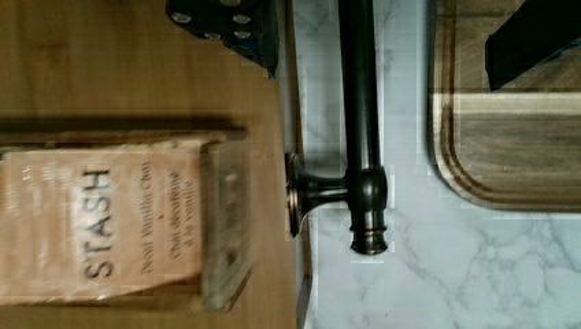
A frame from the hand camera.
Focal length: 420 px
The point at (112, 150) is 0.175 m above the counter.
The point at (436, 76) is 0.016 m above the counter.
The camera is 0.352 m above the counter.
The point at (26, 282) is 0.187 m above the counter.
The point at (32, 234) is 0.187 m above the counter.
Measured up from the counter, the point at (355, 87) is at 0.082 m.
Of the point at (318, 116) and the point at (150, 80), the point at (318, 116) is lower.
